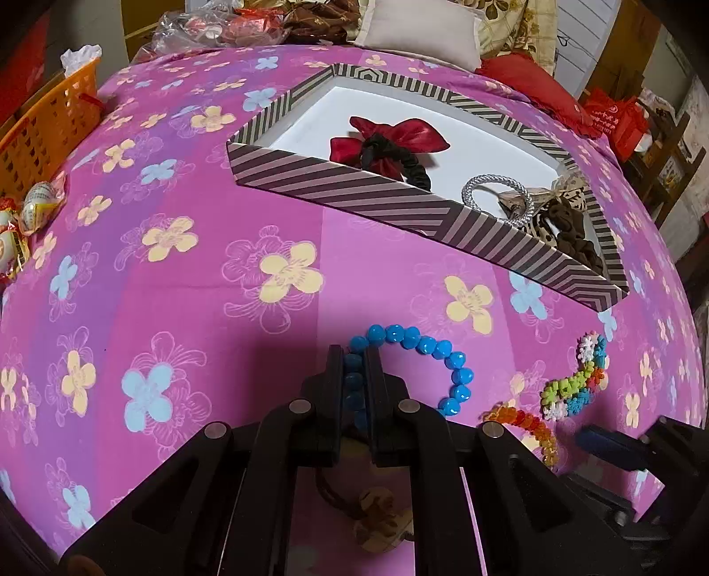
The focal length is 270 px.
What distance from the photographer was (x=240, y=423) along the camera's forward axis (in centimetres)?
10.8

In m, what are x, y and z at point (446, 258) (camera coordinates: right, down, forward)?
(0.062, -0.021, 0.167)

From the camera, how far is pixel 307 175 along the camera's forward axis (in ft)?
0.50

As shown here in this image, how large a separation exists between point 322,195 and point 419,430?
144mm

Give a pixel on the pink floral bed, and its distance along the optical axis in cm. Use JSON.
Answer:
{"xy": [168, 284], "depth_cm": 13.5}

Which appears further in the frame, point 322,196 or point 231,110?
point 231,110

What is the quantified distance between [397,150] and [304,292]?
0.390 feet

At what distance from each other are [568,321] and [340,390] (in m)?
0.18

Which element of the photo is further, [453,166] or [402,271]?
[453,166]

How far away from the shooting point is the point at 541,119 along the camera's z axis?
410 mm

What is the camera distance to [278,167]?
0.501ft

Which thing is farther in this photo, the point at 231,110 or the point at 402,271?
the point at 231,110

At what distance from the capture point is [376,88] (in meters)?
0.27

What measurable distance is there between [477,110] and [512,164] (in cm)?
8.1

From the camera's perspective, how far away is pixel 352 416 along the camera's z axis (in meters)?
0.12

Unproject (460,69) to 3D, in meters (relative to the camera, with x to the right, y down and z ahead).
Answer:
(0.331, -0.667, 0.576)

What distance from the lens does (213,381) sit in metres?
0.12

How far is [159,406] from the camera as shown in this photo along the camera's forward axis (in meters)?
0.10
